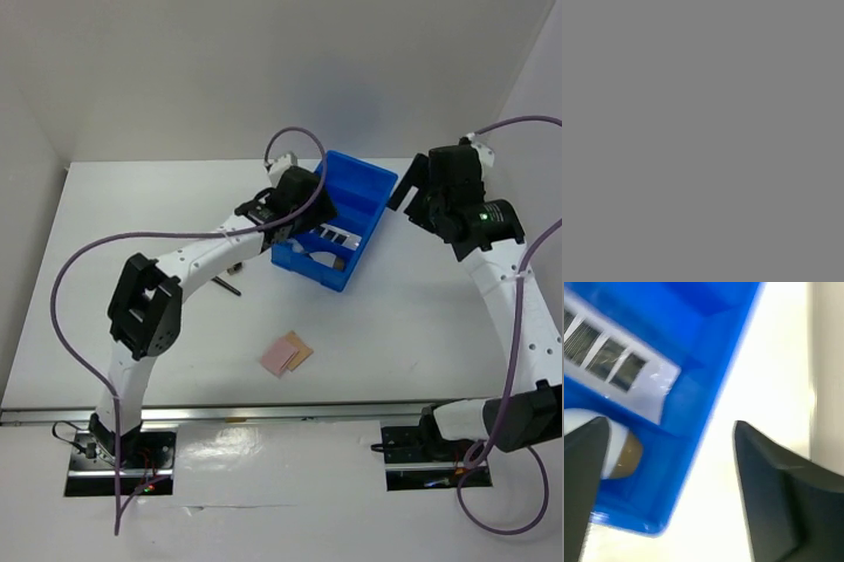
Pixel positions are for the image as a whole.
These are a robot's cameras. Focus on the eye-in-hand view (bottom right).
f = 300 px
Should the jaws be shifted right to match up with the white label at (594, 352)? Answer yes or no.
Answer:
No
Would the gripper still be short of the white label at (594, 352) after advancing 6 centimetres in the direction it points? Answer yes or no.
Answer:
Yes
